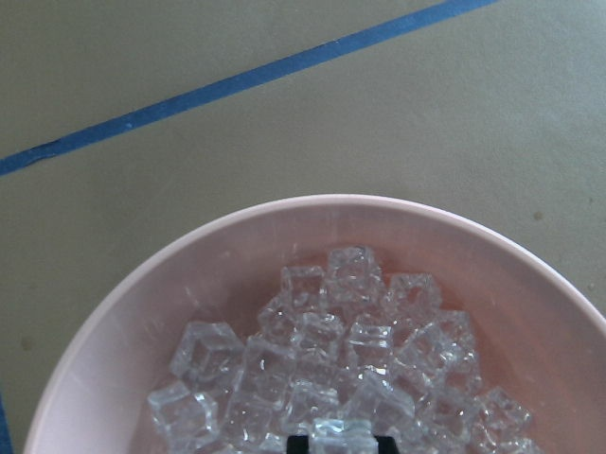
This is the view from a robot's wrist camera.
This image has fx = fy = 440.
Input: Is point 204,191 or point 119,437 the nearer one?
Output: The closer one is point 119,437.
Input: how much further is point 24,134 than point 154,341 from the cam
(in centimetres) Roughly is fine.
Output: Just about 8 cm.
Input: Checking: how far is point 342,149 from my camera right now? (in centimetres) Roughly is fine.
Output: That's 24 cm.
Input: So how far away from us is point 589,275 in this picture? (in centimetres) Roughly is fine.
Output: It's about 23 cm away.
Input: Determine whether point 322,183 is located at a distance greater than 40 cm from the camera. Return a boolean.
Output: false
